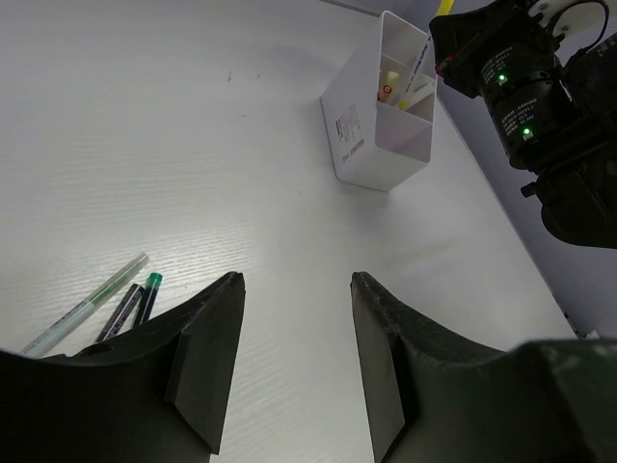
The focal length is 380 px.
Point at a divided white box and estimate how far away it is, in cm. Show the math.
Location: (380, 151)
Edge pixels: (369, 34), (389, 189)
Apparent span = sqrt((389 - 369)^2 + (189 - 34)^2) = 156 px
Real span: about 18.5 cm
Depth = focal length * real span / apparent span = 380 * 18.5 / 156 = 45.1 cm
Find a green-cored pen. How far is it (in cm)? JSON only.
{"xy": [87, 308], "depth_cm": 25.6}
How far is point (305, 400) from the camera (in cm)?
31.6
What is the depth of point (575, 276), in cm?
65.7
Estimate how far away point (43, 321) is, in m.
0.24
